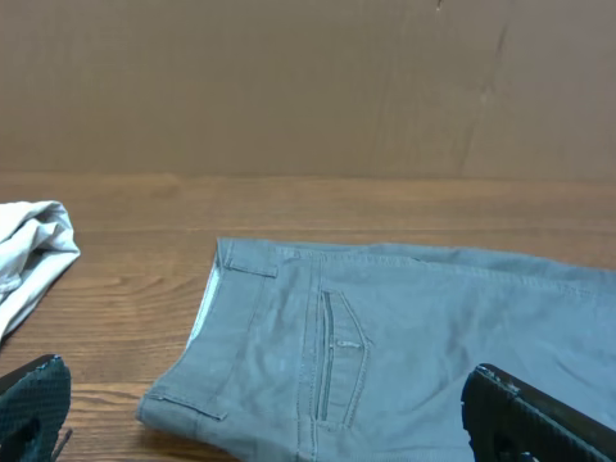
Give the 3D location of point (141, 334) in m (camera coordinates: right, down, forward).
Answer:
(-0.131, 0.082, 0.318)

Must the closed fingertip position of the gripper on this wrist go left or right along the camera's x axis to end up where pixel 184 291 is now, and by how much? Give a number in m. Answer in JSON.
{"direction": "left", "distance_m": 0.102}

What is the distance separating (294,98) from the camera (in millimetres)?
554

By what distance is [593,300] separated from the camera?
420mm

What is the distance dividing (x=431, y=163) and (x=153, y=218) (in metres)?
0.413

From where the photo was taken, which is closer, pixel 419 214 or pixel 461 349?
pixel 461 349

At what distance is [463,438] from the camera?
0.904 ft

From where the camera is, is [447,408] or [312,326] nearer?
[447,408]

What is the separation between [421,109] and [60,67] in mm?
475

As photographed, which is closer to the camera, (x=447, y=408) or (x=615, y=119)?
(x=447, y=408)

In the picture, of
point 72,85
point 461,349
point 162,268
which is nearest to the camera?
point 461,349

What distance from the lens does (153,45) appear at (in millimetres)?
489

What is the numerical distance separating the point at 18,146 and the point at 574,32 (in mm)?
757

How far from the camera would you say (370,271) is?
422mm

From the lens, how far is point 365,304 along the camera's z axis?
1.246 ft

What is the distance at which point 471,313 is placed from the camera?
1.262 feet

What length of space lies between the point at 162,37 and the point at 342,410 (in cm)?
45.3

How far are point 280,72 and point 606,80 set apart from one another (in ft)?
1.515

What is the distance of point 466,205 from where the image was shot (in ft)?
1.900

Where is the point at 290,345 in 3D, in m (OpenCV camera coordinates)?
(-0.014, 0.090, 0.326)

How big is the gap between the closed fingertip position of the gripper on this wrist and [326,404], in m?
0.207

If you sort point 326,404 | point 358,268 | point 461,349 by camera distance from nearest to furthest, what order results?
point 326,404 < point 461,349 < point 358,268

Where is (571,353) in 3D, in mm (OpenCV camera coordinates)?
(212, 99, 355)

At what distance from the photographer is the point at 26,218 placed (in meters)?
0.346

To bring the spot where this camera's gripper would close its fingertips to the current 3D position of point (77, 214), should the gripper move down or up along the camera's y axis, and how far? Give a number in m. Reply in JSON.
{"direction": "up", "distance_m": 0.053}

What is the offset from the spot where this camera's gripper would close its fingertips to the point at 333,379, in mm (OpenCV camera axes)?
(27, 73, 209)

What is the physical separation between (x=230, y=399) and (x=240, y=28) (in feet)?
1.387
